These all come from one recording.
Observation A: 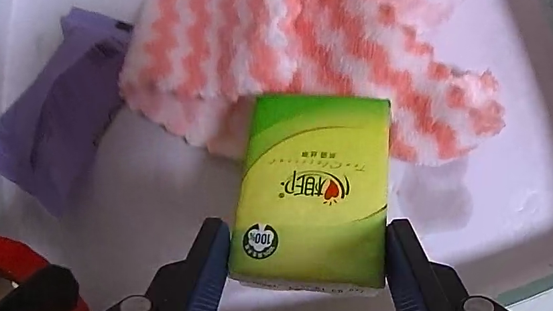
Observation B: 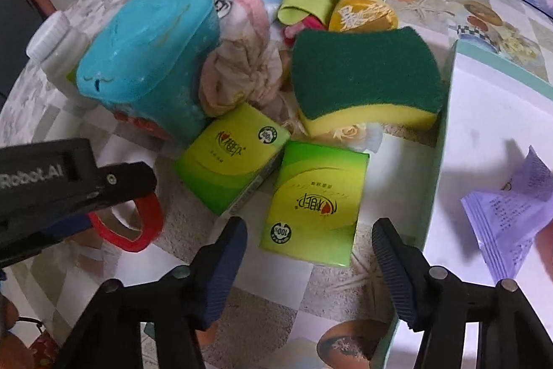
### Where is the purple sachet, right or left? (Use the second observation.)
right

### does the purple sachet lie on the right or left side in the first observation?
left

